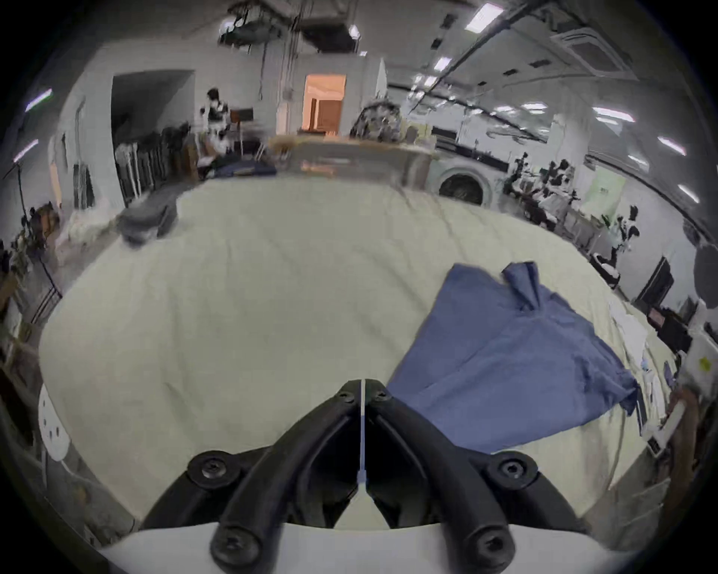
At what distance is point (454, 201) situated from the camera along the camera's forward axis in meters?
0.81

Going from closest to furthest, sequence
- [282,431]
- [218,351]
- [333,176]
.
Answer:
[282,431]
[218,351]
[333,176]

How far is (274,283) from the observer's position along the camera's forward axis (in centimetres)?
30.2

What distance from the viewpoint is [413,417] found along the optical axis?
0.244 feet

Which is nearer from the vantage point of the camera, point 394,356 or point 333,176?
point 394,356

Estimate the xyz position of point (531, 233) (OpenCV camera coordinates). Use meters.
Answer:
(0.779, -0.248, 0.740)

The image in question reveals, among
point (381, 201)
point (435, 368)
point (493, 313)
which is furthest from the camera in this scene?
point (381, 201)

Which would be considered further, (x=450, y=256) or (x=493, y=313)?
(x=450, y=256)

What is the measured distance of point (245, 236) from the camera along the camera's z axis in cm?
37.8

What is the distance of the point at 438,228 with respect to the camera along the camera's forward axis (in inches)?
21.63

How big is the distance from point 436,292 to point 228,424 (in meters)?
0.35

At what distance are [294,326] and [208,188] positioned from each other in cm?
66.4

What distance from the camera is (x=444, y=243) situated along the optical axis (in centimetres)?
48.8

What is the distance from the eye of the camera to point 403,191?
772 mm

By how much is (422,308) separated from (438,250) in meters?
0.20

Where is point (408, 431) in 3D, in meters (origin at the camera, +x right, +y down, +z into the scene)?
(0.019, 0.055, 0.068)

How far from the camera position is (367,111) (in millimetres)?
929

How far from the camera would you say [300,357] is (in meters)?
0.23

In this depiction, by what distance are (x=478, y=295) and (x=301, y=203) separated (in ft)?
1.57

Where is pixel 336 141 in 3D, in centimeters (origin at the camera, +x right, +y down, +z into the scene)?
(-9.7, -62.2, 76.7)

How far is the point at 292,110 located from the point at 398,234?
256.73 inches

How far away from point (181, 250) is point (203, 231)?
0.245ft

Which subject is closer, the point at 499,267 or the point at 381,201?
the point at 499,267
